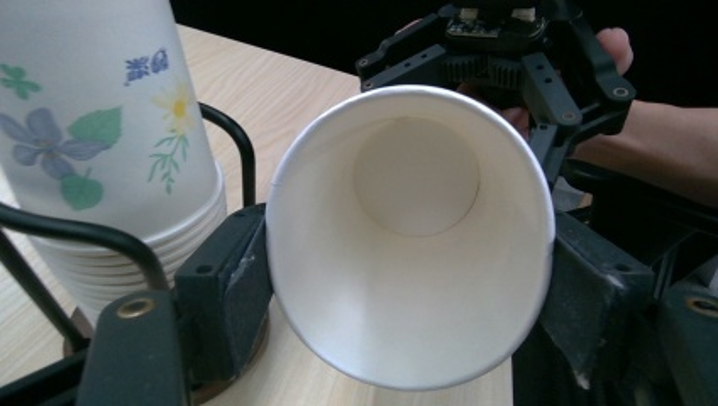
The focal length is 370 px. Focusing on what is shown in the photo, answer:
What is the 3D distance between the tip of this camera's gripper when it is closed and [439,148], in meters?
0.028

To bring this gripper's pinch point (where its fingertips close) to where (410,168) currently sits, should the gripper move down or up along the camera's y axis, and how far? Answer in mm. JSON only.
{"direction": "up", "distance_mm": 18}

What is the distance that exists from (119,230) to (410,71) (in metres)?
0.147

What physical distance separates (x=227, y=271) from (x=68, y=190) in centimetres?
8.0

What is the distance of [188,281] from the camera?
63 millimetres

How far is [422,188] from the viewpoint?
0.367ft

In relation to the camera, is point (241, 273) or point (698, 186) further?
point (698, 186)

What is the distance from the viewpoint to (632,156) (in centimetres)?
28.5

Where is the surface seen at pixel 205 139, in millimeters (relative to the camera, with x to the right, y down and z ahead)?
(-60, -25, 143)

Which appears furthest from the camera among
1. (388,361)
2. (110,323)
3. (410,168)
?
(410,168)

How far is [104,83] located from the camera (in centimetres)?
9.8

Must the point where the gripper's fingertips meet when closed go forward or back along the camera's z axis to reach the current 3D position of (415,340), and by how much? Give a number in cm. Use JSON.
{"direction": "back", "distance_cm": 2.5}

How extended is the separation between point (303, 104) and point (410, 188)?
0.373 m

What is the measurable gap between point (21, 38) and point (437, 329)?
0.399 ft

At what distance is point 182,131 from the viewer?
123 millimetres

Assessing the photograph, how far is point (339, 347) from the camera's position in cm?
8.5

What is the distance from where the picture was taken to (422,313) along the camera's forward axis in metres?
0.094

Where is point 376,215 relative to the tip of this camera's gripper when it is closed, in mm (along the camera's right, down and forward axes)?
(-4, -3, 6)

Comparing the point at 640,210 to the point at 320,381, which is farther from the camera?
the point at 640,210

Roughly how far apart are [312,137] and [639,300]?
6.4 centimetres

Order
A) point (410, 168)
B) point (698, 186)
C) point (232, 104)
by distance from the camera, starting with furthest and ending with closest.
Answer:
point (232, 104) → point (698, 186) → point (410, 168)

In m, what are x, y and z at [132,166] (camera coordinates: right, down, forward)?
(-0.071, -0.011, 0.114)

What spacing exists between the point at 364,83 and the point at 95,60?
0.438 feet

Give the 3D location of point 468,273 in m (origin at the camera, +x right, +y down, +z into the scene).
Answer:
(0.029, 0.019, 0.098)

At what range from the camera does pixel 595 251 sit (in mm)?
64

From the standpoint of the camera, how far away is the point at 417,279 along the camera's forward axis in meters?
0.103
